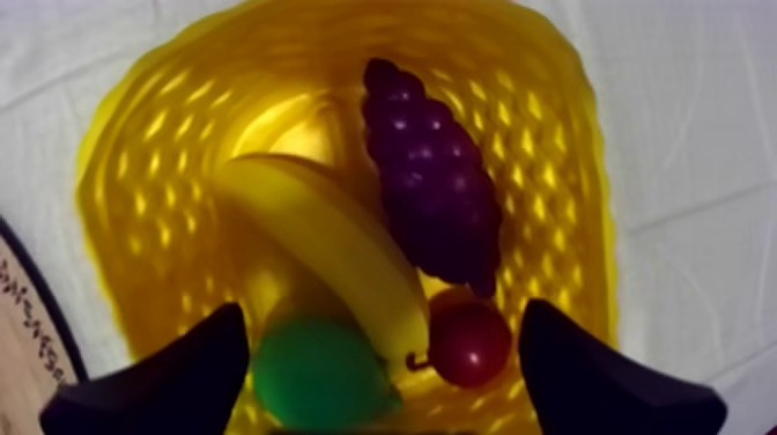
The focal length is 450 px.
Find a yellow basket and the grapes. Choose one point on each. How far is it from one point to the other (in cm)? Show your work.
Yellow basket: at (138, 162), depth ≈ 14.7 cm
Grapes: at (435, 185), depth ≈ 19.1 cm
Difference across the image ≈ 11.3 cm
Depth difference = 19.1 − 14.7 = 4.4 cm
Straight-line distance = √(difference across the image² + depth difference²) = √(11.3² + 4.4²) = 12.1 cm
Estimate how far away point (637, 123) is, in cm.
25.1
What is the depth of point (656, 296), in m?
0.276
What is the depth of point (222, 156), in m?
0.213
